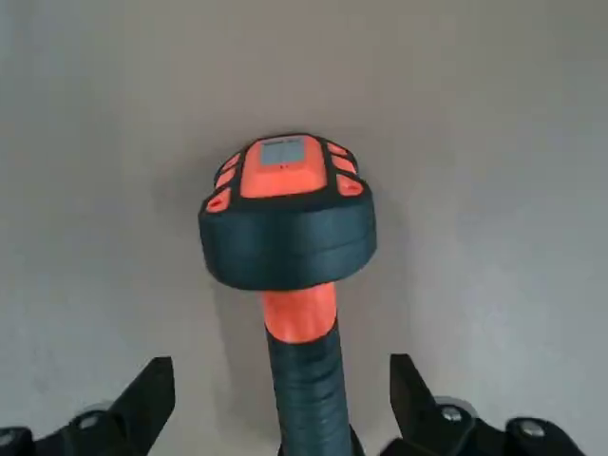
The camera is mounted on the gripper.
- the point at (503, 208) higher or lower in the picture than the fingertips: higher
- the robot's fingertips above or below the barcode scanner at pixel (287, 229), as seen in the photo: below
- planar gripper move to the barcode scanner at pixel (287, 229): right: 0 centimetres, up: 6 centimetres
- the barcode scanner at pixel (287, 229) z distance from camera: 13 centimetres
